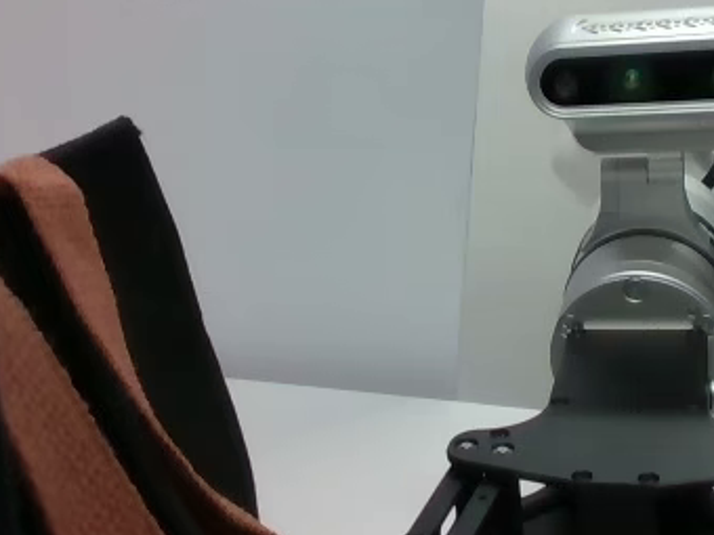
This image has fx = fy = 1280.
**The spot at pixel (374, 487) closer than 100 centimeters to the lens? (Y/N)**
Y.

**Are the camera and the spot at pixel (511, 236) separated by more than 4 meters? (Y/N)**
N.

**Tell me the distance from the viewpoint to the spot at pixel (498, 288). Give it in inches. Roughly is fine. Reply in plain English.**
The spot at pixel (498, 288) lies at roughly 73 inches from the camera.

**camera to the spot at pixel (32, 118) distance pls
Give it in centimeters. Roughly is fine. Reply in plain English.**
The camera sees the spot at pixel (32, 118) at a depth of 88 centimeters.

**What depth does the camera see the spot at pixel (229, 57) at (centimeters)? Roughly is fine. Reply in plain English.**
The z-distance from the camera to the spot at pixel (229, 57) is 85 centimeters.

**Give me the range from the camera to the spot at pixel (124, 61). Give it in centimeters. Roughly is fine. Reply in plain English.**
The range from the camera to the spot at pixel (124, 61) is 86 centimeters.

